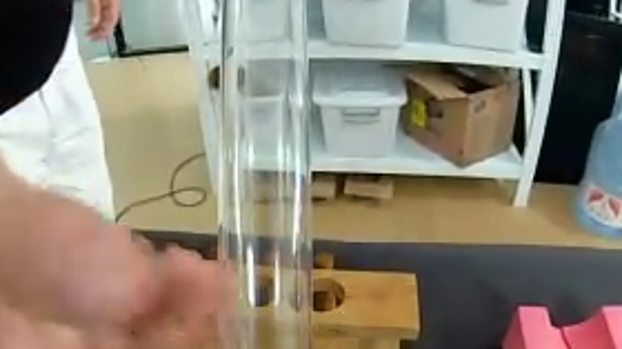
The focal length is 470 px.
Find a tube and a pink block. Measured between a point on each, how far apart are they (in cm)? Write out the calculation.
Tube: at (267, 241), depth: about 10.6 cm
Pink block: at (534, 347), depth: about 23.3 cm
Offset across the image: about 16.1 cm
Depth offset = 23.3 - 10.6 = 12.7 cm
Straight-line distance = sqrt(offset across the image^2 + depth offset^2) = sqrt(16.1^2 + 12.7^2) = 20.5 cm
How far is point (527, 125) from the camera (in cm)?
146.2
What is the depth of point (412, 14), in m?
1.52
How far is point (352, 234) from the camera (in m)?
1.55
